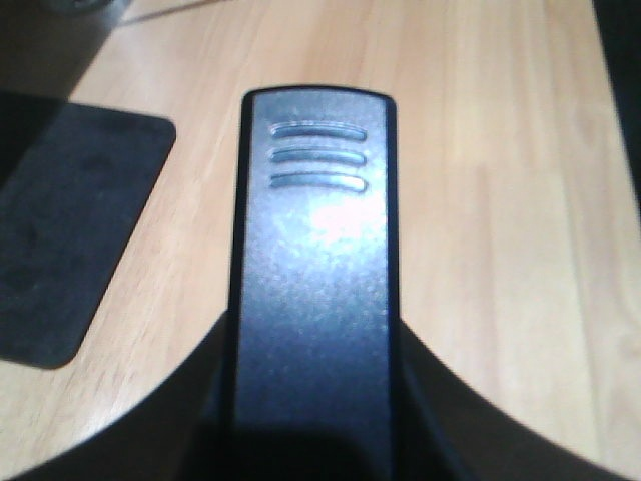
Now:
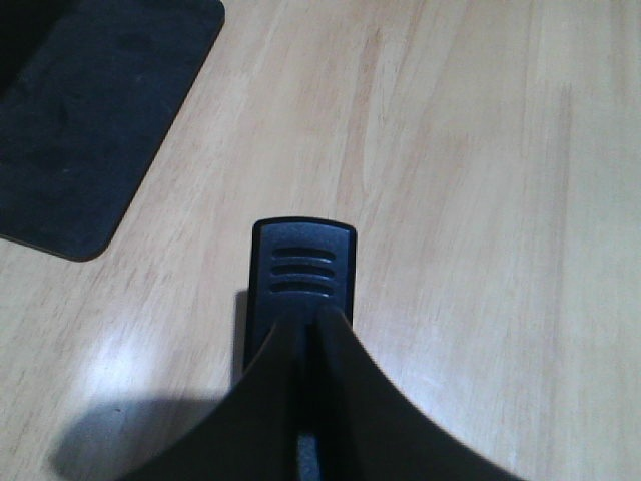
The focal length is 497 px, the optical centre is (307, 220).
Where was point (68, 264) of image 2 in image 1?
[41, 373]
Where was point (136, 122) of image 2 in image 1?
[100, 235]
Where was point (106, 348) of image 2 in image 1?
hidden
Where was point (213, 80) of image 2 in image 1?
[170, 189]
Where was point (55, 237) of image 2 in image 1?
[27, 351]
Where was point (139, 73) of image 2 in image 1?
[102, 190]
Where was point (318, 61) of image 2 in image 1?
hidden
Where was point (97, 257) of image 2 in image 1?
[68, 363]
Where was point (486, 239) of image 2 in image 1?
[423, 308]
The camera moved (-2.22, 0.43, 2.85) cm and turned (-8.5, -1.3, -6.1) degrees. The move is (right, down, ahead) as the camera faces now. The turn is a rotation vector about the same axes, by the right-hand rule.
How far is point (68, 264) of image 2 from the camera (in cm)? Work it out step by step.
In image 1: (41, 373)
Lens distortion: small
Corrected for the turn = (41, 373) rotated by (8.5, 1.3, 6.1) degrees = (53, 267)
Shift in x = 53 - 68 = -15 px
Pixels from centre = 53 - 307 = -254 px
Depth = (focal length × move right - pixels from centre × move ahead) / shift = (497 × (-2.22) - (-254) × 2.85) / (-15) = (-1103.34 - (-723.9)) / (-15) = -379.44 / (-15) = 25.3 cm
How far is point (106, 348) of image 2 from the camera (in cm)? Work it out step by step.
In image 1: hidden, so can't triangulate
Depth by eye ≈ 22.4 cm
